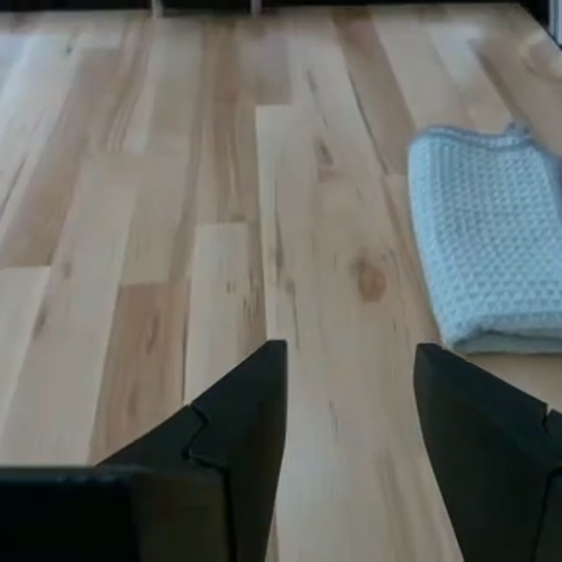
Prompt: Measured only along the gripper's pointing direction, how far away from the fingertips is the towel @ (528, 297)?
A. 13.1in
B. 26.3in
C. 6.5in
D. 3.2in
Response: C. 6.5in

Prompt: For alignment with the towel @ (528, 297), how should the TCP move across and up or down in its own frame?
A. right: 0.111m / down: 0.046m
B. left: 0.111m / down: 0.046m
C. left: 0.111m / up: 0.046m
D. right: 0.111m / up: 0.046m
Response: A. right: 0.111m / down: 0.046m

